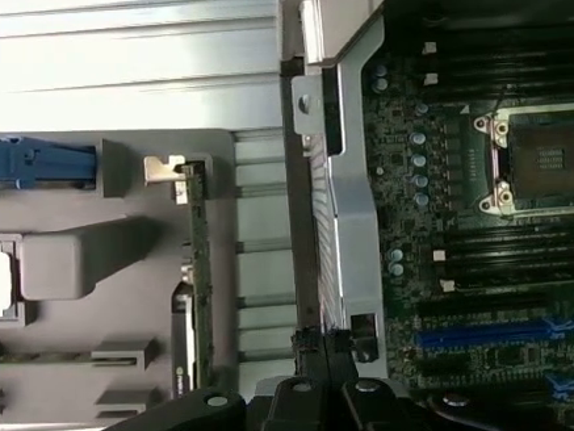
In this image, the spot at (481, 260) is behind the spot at (332, 3) by roughly 6 inches.
The camera sees the spot at (142, 54) at a depth of 14 inches.
Between the spot at (527, 114) and the spot at (198, 373), the one that comes first in depth is the spot at (198, 373).
The range from the camera to the spot at (68, 40) is 14 inches.
From where the picture was taken, the spot at (516, 66) is about 14 inches away.
The distance of the spot at (142, 54) from the spot at (527, 114) is about 11 inches.
